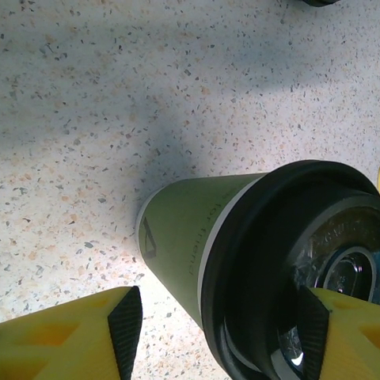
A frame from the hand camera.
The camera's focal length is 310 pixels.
how far from the olive-green paper cup located at <187, 238> are the gripper tips right now
Spell it out. Answer: Three centimetres.
